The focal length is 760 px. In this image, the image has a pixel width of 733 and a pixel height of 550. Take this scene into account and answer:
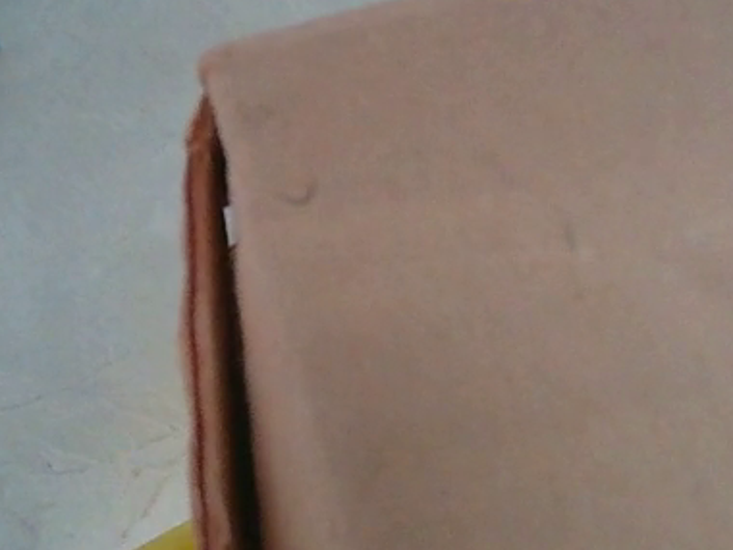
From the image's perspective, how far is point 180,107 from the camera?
0.220m

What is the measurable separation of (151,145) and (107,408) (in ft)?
0.256

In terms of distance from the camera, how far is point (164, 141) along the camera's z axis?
0.219 m

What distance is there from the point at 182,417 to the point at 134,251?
5.1 centimetres

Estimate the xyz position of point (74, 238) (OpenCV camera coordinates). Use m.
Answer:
(-0.085, -0.011, 0.211)

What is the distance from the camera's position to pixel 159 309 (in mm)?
218

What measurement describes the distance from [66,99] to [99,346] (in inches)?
2.86

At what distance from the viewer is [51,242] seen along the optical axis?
0.210 meters

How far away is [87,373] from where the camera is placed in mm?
212

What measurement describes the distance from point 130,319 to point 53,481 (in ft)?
0.169

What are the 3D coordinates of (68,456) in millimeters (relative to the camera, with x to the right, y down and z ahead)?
(-86, 53, 211)

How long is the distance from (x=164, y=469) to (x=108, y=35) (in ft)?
0.423

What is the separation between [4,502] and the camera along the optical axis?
206 mm

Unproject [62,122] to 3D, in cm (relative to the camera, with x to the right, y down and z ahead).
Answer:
(-8.8, -4.4, 21.1)

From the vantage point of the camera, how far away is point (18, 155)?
20.7cm

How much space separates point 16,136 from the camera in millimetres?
207

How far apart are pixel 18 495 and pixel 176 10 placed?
0.149m

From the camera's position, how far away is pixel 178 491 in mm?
219
